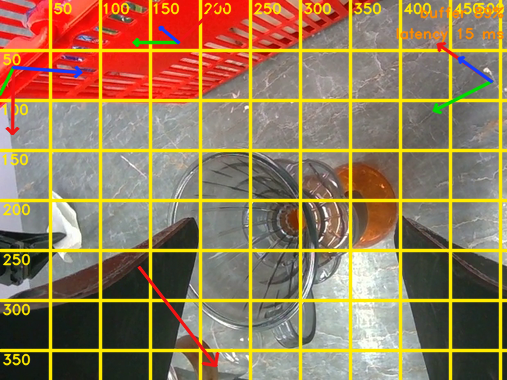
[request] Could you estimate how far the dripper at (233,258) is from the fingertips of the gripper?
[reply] The straight-line distance between the gripper tips and the dripper at (233,258) is 11.0 centimetres.
